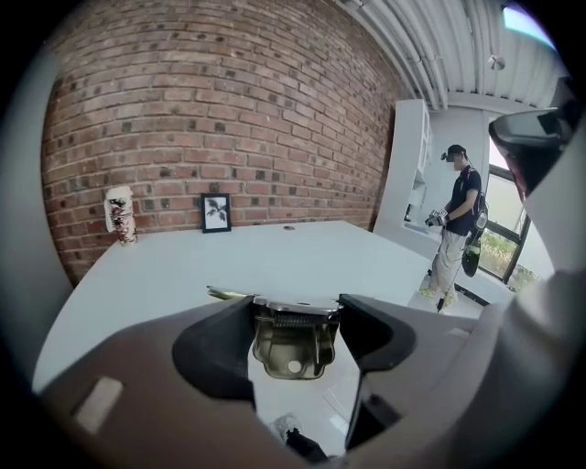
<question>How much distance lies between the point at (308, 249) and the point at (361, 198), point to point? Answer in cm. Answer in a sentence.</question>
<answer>A string stretched from the point at (308, 249) to the point at (361, 198) would measure 80.9 cm.</answer>
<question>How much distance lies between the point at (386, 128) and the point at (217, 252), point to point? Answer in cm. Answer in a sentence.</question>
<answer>A string stretched from the point at (386, 128) to the point at (217, 252) would measure 152.7 cm.</answer>
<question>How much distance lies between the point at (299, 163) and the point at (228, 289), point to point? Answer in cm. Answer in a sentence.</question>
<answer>A string stretched from the point at (299, 163) to the point at (228, 289) would measure 61.3 cm.</answer>
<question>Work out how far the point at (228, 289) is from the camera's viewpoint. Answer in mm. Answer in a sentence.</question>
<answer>Along the camera's viewing axis, the point at (228, 289) is 261 mm out.</answer>
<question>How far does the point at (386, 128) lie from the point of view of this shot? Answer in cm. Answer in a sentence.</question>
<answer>From where the picture was taken, the point at (386, 128) is about 92.8 cm away.</answer>
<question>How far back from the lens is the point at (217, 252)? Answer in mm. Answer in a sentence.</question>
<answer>The range from the camera to the point at (217, 252) is 375 mm.</answer>
